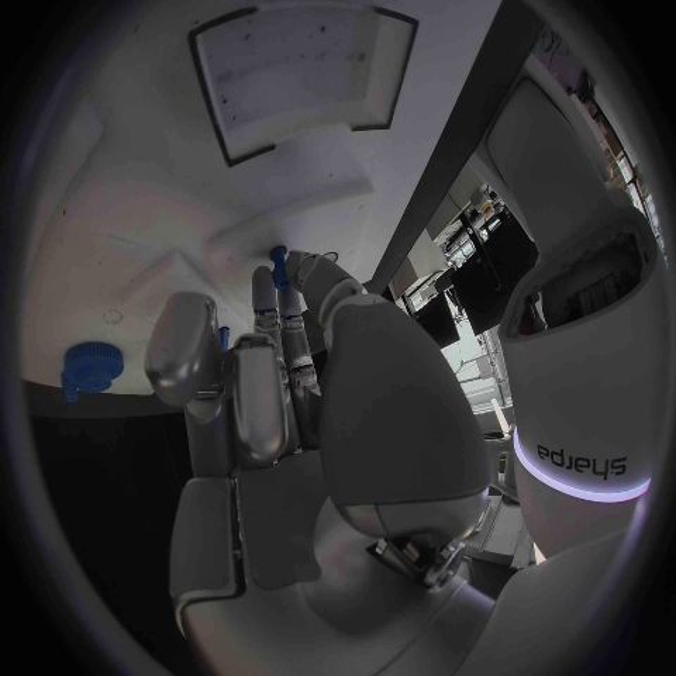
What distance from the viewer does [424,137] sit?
0.088 m

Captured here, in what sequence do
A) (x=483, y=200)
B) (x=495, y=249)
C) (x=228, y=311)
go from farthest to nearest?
(x=495, y=249)
(x=483, y=200)
(x=228, y=311)

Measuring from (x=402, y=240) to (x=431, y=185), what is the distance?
0.256ft

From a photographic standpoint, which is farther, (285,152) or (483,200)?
(483,200)

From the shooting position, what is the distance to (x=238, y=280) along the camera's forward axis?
126mm

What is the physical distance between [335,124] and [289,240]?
7.1 centimetres

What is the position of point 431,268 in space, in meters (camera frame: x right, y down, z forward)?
(0.780, -0.439, 1.353)

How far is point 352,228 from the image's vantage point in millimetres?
139

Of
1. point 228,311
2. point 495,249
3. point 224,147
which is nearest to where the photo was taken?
point 224,147

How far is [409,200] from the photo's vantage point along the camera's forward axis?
0.144m

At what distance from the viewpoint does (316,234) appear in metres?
0.124

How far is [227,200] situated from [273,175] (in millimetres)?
25

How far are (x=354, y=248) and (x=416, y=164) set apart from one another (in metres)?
0.079

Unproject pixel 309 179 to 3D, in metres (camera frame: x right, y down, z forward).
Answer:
(-0.013, -0.069, 0.090)

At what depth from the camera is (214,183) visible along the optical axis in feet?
0.216

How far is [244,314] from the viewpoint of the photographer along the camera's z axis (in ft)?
0.571

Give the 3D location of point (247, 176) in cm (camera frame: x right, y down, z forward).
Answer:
(-4.1, -6.1, 7.2)

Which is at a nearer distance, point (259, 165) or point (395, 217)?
point (259, 165)

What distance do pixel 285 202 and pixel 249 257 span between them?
3.7 centimetres

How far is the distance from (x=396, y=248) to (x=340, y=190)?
0.153 metres

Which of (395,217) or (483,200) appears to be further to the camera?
(483,200)

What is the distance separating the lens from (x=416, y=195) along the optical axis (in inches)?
5.81

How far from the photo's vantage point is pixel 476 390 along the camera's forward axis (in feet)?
10.281
